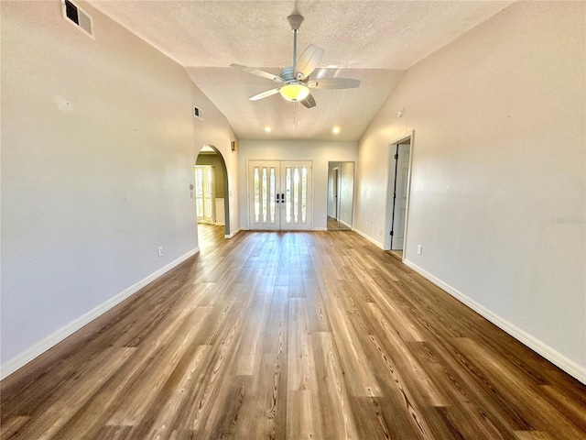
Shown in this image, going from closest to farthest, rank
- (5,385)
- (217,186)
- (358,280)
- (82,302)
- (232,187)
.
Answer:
(5,385) → (82,302) → (358,280) → (232,187) → (217,186)

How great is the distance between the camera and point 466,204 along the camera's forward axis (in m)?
2.65

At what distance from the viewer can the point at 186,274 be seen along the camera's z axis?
11.3 ft

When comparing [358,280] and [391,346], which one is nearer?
[391,346]

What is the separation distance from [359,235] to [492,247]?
167 inches

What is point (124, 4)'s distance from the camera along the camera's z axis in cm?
223

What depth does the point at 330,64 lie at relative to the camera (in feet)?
11.4

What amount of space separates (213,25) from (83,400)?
3396 millimetres

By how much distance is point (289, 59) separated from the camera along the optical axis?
3289 mm

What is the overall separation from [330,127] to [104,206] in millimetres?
5224

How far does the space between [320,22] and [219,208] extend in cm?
677

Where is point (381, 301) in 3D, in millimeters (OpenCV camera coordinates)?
(1003, 920, 2689)

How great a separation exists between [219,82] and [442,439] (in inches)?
202

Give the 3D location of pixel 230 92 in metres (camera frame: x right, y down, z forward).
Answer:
(-1.21, -2.47, 4.59)

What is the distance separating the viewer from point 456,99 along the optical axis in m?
2.81

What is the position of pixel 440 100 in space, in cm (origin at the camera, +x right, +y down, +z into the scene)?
(193, -156, 310)

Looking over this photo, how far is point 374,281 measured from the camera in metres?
3.23

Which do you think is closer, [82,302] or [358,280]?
[82,302]

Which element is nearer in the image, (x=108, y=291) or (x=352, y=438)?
(x=352, y=438)

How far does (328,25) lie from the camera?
2559mm

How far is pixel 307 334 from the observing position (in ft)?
6.79

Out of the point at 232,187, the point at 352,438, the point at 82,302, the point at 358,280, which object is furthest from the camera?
the point at 232,187

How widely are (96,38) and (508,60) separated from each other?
3819mm
